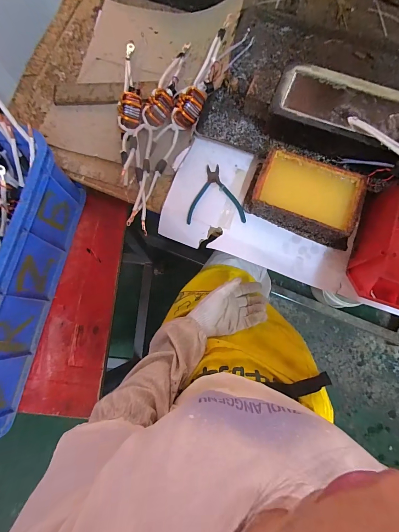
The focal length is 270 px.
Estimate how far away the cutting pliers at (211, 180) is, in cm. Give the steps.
Opposite edges: (207, 165), (245, 222)
True span across the view ≈ 15.2 cm
Span in pixels = sqrt((245 - 207)^2 + (222 - 165)^2) = 69 px
Distance = focal length * true span / span in pixels = 270 * 15.2 / 69 = 59.5 cm
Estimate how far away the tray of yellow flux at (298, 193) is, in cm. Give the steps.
Opposite edges: (254, 178), (359, 216)
True span across the view ≈ 23.2 cm
Span in pixels = sqrt((359 - 254)^2 + (216 - 178)^2) = 112 px
Distance = focal length * true span / span in pixels = 270 * 23.2 / 112 = 55.9 cm
